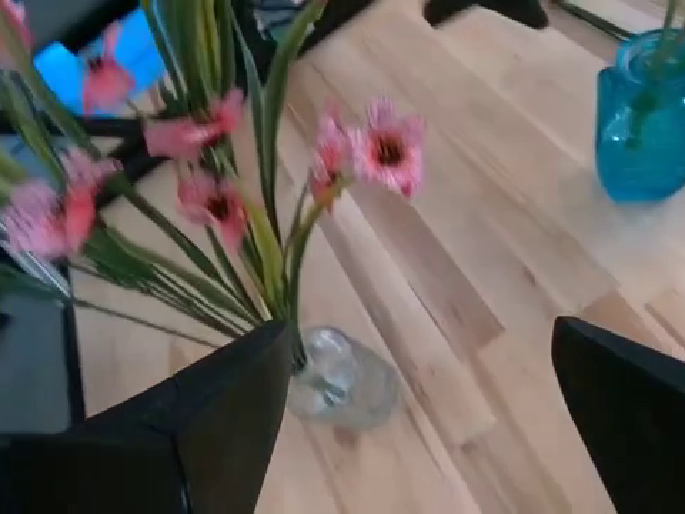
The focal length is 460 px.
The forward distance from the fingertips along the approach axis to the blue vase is 195 millimetres.
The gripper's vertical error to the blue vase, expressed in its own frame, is 38 millimetres up.
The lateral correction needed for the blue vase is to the right.
